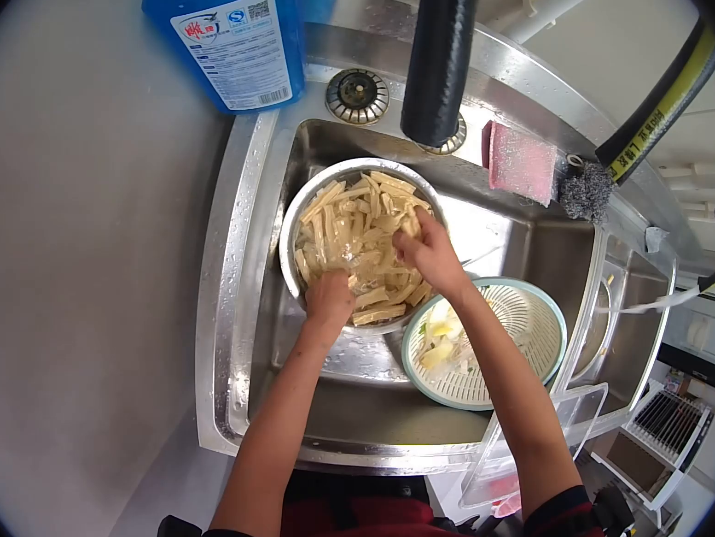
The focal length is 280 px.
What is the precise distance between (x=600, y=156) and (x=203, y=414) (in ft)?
2.317

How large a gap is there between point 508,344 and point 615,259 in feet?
2.640

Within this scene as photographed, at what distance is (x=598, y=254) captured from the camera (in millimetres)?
366

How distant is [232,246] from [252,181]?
0.076 metres

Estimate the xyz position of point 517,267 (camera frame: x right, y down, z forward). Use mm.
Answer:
(355, -2, 555)

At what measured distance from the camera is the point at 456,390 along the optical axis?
517 millimetres

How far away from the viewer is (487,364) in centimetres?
27.8

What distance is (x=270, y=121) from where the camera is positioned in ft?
0.924

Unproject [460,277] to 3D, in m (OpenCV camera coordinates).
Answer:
(0.119, 0.010, 0.311)

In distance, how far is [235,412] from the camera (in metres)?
0.325

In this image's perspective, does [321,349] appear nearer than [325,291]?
Yes

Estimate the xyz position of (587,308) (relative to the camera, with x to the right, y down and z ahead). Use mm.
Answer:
(415, 72, 379)

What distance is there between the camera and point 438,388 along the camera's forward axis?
51.3 cm

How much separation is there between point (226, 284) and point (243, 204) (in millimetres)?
92

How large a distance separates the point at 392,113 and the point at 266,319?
392 mm

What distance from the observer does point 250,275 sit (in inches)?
12.01

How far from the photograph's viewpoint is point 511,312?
48.0 centimetres

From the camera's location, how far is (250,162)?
0.931ft

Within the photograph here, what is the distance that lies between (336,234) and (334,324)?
150 mm
